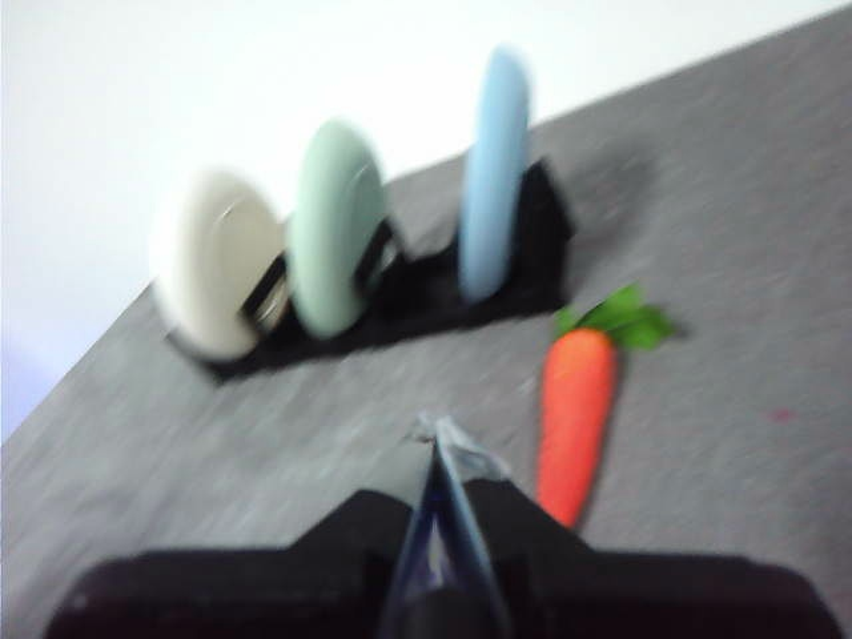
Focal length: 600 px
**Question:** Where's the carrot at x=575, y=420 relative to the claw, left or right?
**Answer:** right

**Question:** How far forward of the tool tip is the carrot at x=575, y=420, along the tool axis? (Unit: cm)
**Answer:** approximately 18.5 centimeters

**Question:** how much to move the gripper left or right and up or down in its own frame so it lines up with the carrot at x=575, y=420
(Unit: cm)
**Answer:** 8.1 centimeters right / 10.8 centimeters down

